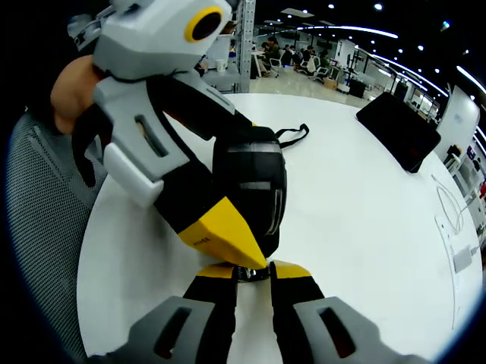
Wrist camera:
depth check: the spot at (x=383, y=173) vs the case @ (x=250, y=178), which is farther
the spot at (x=383, y=173)
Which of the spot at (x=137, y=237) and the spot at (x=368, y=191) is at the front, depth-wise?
the spot at (x=137, y=237)
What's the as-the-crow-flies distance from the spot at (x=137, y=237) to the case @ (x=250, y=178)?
5.3 inches
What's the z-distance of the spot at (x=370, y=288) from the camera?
4.0 inches
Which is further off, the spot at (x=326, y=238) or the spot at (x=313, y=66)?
the spot at (x=313, y=66)
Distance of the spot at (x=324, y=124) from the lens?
11.7 inches
